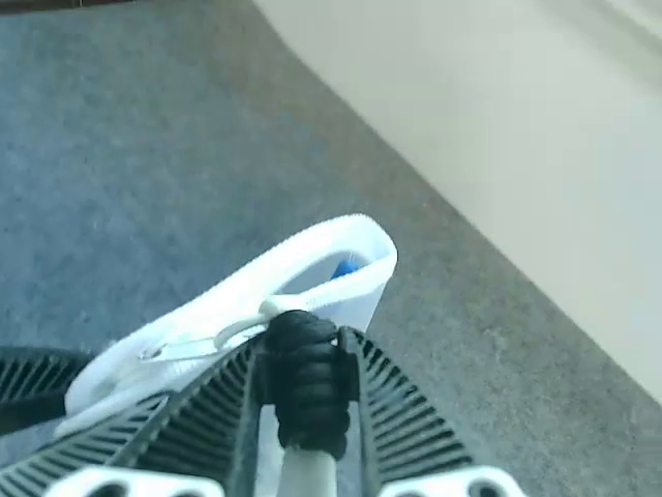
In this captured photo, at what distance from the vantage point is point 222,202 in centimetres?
47.3

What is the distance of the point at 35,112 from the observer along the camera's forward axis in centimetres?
47.3

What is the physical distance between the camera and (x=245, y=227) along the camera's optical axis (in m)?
0.46

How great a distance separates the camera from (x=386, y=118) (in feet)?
2.06

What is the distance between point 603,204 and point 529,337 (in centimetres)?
15.2

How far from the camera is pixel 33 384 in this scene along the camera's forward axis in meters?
0.16

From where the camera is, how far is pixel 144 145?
19.29 inches

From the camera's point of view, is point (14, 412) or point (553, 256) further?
point (553, 256)

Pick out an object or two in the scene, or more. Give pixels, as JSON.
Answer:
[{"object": "black pull cord", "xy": [305, 393]}]

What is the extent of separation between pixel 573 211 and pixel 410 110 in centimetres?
23.1

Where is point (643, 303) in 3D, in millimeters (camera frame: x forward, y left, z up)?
(477, -305, -56)

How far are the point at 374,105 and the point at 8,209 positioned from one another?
17.06 inches

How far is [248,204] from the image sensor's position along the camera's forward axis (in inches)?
18.92

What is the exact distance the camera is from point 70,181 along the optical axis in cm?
43.3

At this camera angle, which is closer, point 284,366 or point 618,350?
point 284,366

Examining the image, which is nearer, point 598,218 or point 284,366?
point 284,366

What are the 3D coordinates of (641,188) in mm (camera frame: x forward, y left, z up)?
(438, -278, 56)

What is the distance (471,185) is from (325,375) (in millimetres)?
497
